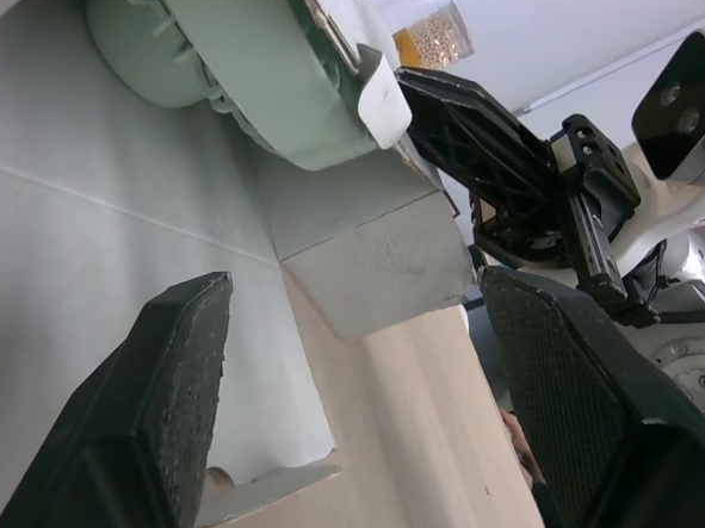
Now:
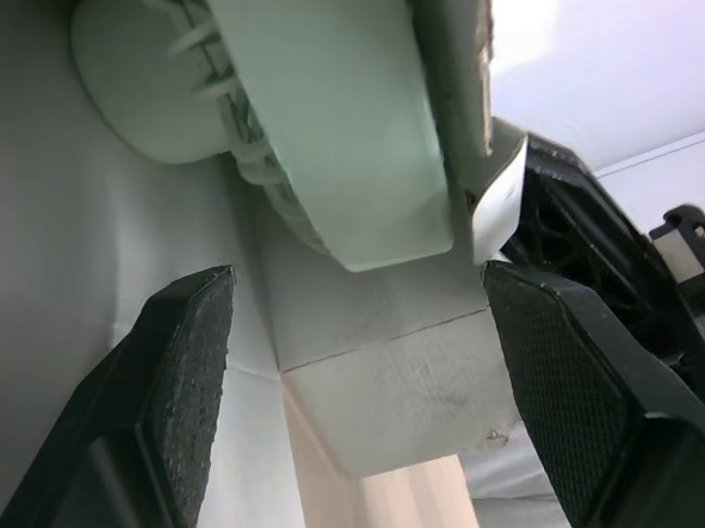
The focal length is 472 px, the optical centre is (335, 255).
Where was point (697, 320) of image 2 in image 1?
[571, 199]
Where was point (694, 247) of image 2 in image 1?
[574, 146]
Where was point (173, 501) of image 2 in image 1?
on the gripper
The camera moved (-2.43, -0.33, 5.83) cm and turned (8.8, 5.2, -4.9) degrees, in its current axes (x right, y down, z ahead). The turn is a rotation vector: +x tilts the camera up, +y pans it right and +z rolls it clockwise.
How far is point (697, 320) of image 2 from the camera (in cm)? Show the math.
Same point in image 1: (571, 199)
Lens distortion: small
Without the rotation = (571, 199) rotated by (-8.8, -5.2, 4.9) degrees = (520, 290)
Shift in x = 520 - 697 = -177 px
Pixels from centre = 520 - 335 = 185 px
Depth = (focal length × move right - pixels from centre × move ahead) / shift = (472 × (-2.43) - 185 × 5.83) / (-177) = (-1146.96 - 1078.55) / (-177) = -2225.51 / (-177) = 12.6 cm
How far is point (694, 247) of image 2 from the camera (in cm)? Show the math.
Same point in image 1: (574, 146)
Lens distortion: small
Without the rotation = (574, 146) rotated by (-8.8, -5.2, 4.9) degrees = (523, 241)
Shift in x = 523 - 694 = -171 px
Pixels from centre = 523 - 335 = 188 px
Depth = (focal length × move right - pixels from centre × move ahead) / shift = (472 × (-2.43) - 188 × 5.83) / (-171) = (-1146.96 - 1096.04) / (-171) = -2243 / (-171) = 13.1 cm
